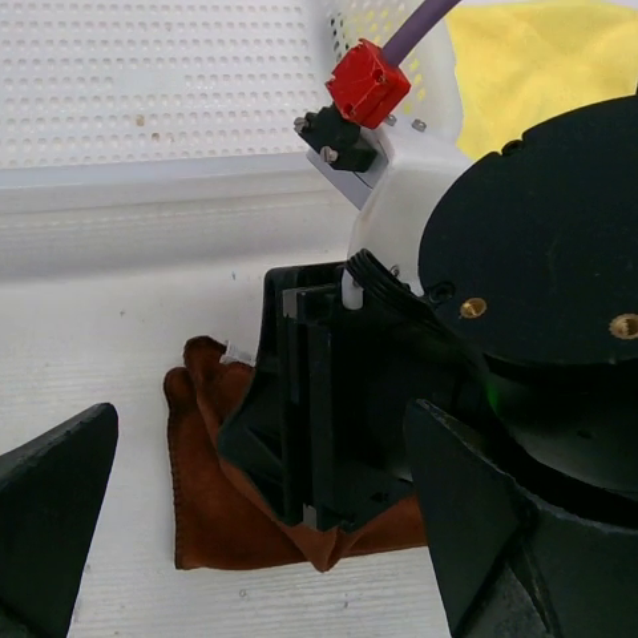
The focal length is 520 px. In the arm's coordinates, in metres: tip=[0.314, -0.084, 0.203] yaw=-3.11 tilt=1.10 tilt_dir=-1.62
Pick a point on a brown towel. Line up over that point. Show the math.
Brown towel: at (226, 531)
Where the gripper would land: (235, 428)
Offset right in the picture: about 0.002 m
Offset up in the picture: about -0.057 m
Picture right, in the arm's axes = (cos(yaw), sin(yaw)) = (cos(-3.11), sin(-3.11)) = (-1.000, -0.032)
Picture up, in the arm's axes = (-sin(yaw), cos(yaw)) = (0.032, -1.000)
Move = offset right * picture right + offset up * picture up = 0.002 * (-1.000, -0.032) + (-0.057) * (0.032, -1.000) = (-0.004, 0.057) m
New position = tip + move = (0.314, -0.084) + (-0.004, 0.057) = (0.310, -0.027) m
Distance to move = sqrt((-0.004)^2 + 0.057^2) = 0.057 m
Already lined up (within 0.02 m)? 0.057 >= 0.02, so no
